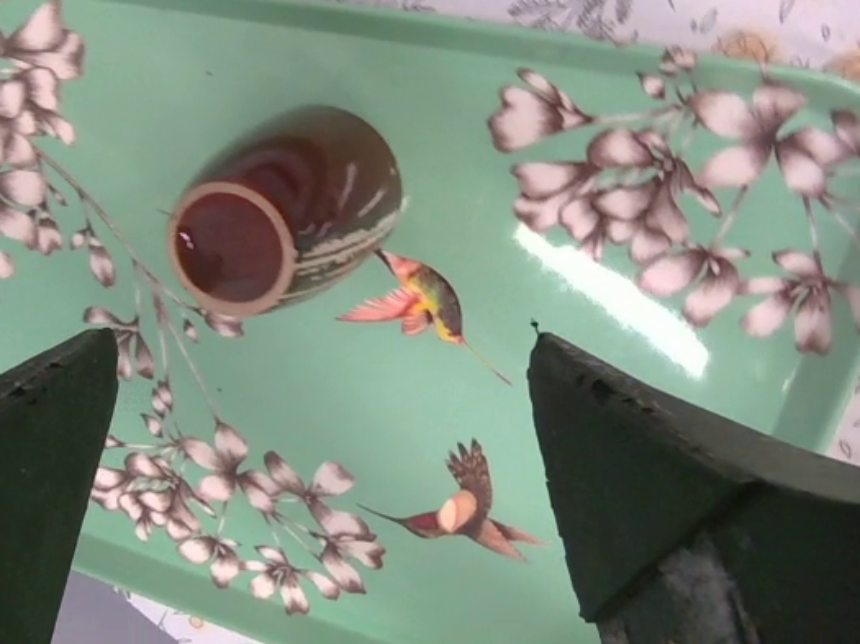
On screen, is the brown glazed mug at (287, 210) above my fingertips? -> yes
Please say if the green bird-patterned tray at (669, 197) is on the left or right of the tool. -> right
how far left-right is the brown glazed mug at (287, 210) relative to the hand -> 0.9 cm left
